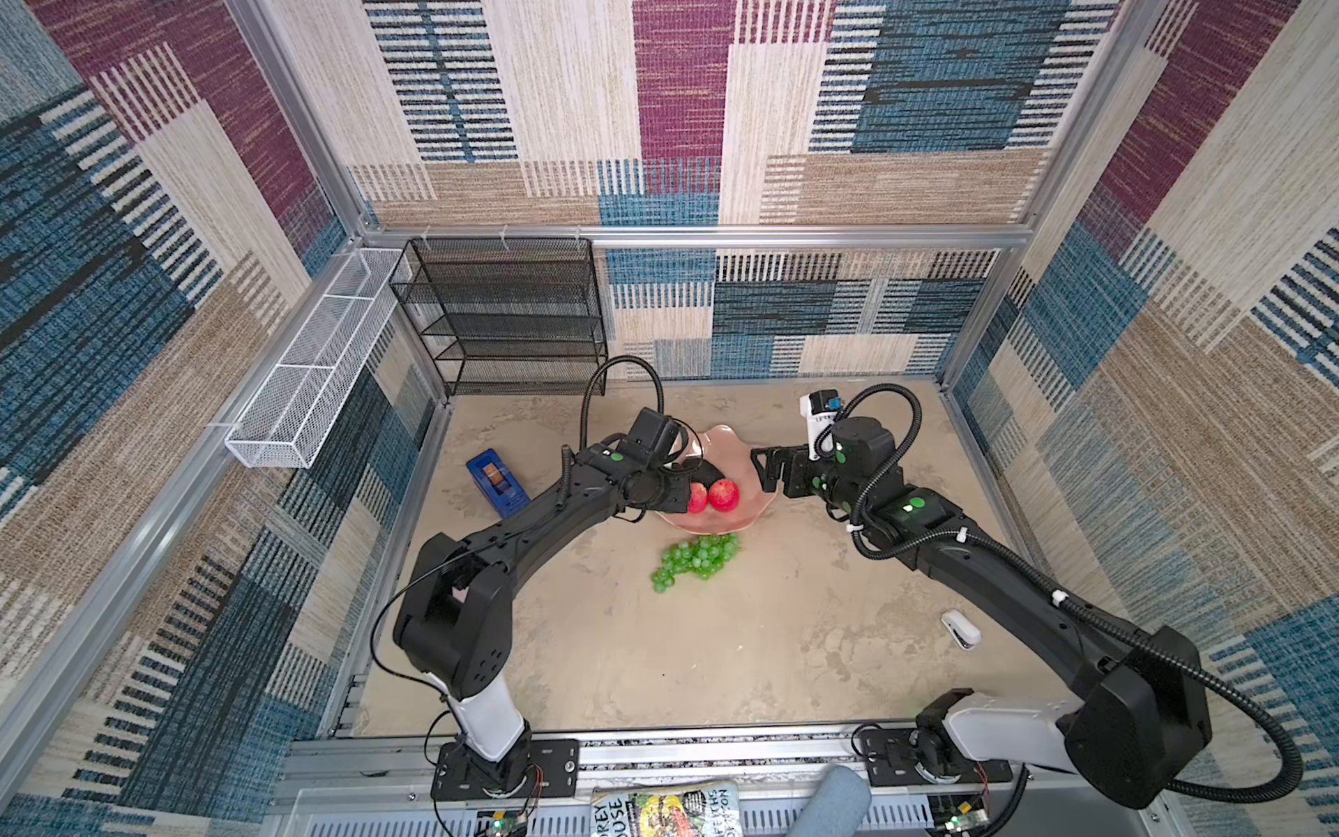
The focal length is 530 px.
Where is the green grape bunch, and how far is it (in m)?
(701, 556), 0.900 m
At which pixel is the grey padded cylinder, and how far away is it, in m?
(839, 802), 0.696 m
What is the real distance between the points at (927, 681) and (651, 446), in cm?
57.5
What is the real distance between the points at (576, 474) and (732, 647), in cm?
44.1
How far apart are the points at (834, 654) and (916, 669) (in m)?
0.128
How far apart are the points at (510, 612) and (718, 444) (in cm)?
63.7
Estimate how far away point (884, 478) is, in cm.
59.0
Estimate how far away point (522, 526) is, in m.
0.521
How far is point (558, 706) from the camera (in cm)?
80.4
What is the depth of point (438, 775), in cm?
74.3
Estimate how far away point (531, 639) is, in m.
0.869
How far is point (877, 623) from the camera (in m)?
0.881
